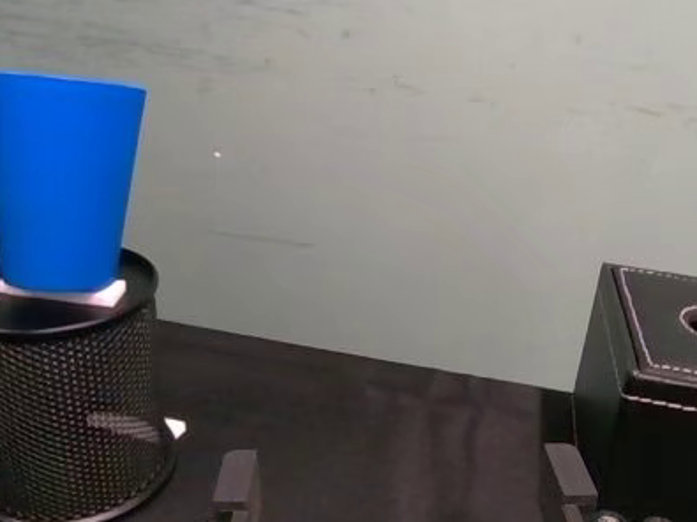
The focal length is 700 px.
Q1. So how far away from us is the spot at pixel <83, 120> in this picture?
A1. About 25.0 cm

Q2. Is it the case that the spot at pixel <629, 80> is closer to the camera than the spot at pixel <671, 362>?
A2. No

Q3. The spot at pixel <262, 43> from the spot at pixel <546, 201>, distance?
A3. About 32.6 cm

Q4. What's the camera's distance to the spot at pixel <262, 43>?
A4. About 69.0 cm

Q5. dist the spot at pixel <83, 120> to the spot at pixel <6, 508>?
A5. About 16.7 cm

